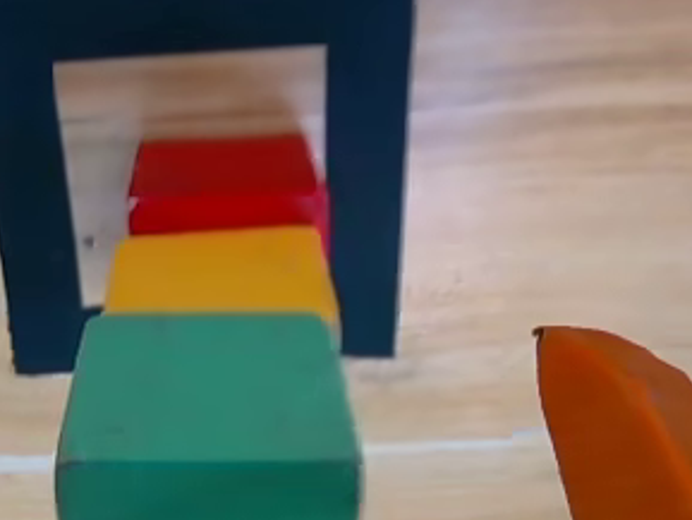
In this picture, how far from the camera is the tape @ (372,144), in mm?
229mm.
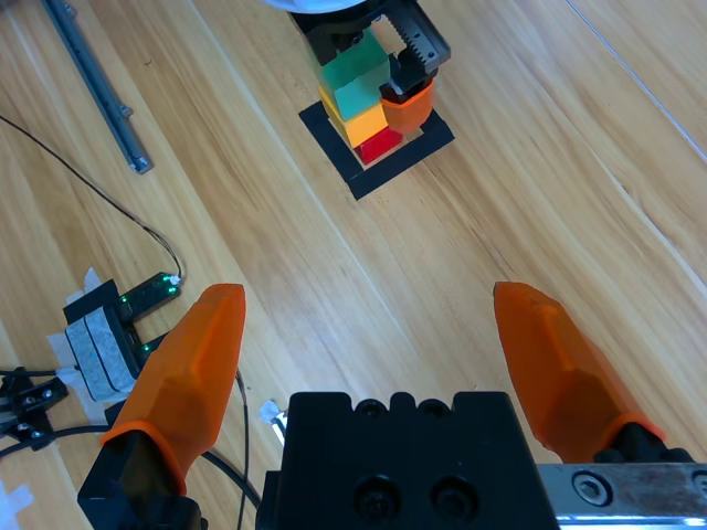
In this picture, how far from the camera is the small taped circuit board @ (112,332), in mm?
371mm.
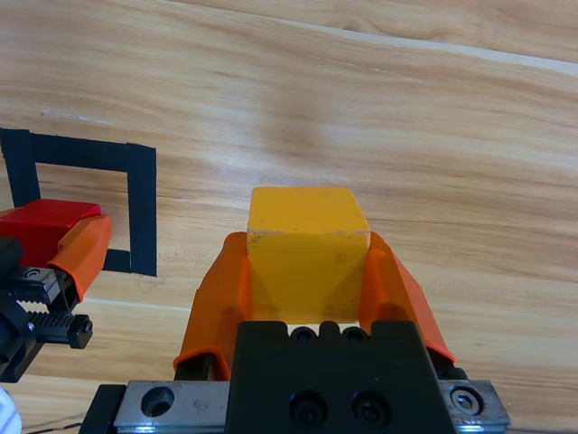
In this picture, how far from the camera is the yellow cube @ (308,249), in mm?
120mm.
